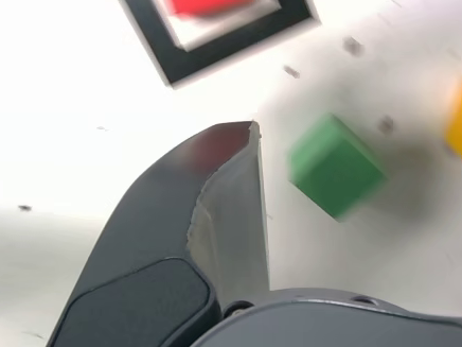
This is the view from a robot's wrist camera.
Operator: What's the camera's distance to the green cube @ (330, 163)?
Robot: Around 9.1 inches
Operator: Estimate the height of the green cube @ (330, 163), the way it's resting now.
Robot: Around 1.6 inches
